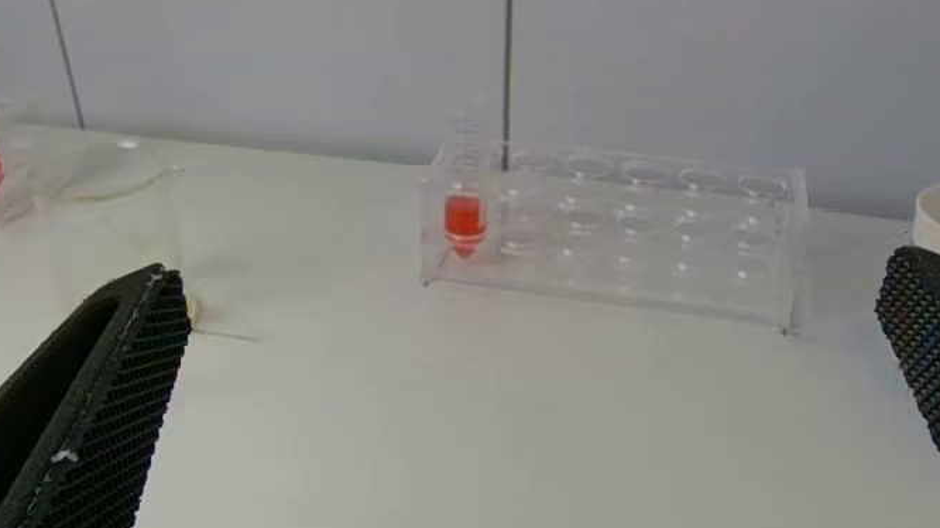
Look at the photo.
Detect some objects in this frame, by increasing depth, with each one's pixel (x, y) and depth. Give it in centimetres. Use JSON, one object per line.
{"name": "clear beaker", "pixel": [113, 213], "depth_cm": 50.2}
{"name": "tube with red liquid", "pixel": [466, 201], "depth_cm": 58.9}
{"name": "clear plastic tube rack", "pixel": [599, 225], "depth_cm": 66.7}

